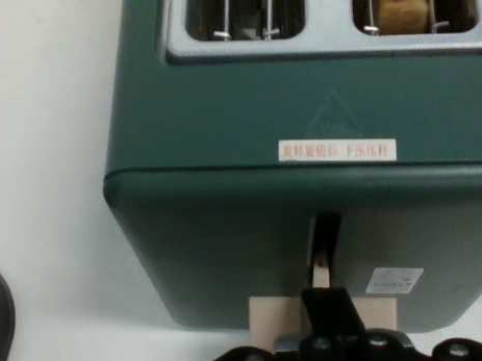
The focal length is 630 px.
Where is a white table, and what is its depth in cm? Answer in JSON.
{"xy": [4, 125], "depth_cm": 36.8}
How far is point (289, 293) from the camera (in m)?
0.244
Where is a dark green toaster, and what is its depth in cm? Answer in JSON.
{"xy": [329, 207], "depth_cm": 16.9}
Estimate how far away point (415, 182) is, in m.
0.163
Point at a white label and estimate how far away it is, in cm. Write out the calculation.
Location: (337, 150)
Endpoints: (278, 150), (396, 150)
Span in pixels = 396 - 278 = 118 px
Actual span ≈ 3.0 cm
Depth = focal length × actual span / span in pixels = 630 × 3.0 / 118 = 16.0 cm
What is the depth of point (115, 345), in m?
0.313
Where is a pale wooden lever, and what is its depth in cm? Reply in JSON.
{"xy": [321, 274], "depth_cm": 20.5}
